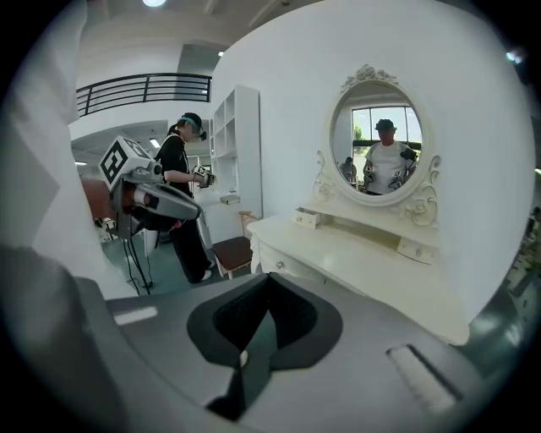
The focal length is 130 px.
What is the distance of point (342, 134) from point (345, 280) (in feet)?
2.378

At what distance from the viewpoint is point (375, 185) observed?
0.541 m

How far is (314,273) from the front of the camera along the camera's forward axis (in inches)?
16.81

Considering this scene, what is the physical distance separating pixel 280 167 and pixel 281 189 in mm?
192

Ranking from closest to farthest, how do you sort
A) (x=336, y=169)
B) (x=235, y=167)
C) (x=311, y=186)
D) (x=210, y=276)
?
(x=336, y=169)
(x=311, y=186)
(x=210, y=276)
(x=235, y=167)

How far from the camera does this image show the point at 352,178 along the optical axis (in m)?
0.629

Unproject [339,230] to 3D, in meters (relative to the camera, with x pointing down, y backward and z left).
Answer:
(0.086, -0.634, -0.370)

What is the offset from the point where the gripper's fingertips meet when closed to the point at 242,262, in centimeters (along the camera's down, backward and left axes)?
(32.0, -83.5, 21.1)

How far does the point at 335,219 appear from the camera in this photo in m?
0.708

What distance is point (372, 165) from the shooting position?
21.02 inches

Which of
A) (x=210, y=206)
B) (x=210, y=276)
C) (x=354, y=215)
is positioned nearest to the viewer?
(x=354, y=215)

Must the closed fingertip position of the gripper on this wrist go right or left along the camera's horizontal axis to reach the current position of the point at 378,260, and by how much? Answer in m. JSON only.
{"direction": "right", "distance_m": 0.418}

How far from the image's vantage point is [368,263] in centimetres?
38.4

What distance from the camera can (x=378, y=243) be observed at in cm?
48.9

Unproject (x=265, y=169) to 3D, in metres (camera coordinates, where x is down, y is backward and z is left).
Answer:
(-0.449, -1.236, 0.053)

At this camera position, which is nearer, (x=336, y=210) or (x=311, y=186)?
(x=336, y=210)

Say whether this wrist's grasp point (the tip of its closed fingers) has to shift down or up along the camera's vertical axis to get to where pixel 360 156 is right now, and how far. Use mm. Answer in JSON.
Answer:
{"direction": "up", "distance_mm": 362}

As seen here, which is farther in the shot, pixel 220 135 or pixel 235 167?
pixel 235 167

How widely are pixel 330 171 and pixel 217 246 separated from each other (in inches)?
42.66

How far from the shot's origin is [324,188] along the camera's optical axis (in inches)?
28.69

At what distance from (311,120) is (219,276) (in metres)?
1.636

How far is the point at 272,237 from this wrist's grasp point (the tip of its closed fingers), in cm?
50.0

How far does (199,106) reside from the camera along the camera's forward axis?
7.083 feet

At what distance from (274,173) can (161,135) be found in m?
3.763

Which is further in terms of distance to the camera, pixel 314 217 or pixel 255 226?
pixel 255 226

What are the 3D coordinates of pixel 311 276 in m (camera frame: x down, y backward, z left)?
(0.236, -0.442, -0.155)

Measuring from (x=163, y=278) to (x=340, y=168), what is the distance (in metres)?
2.047
